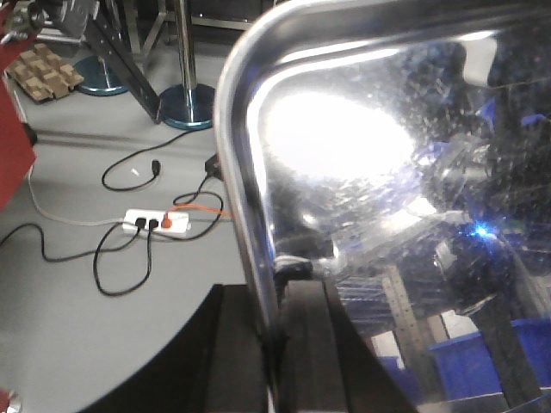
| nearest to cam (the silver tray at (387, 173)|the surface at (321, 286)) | surface at (321, 286) |
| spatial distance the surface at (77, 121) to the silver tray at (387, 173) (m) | 2.029 |
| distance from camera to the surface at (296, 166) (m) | 0.155 |
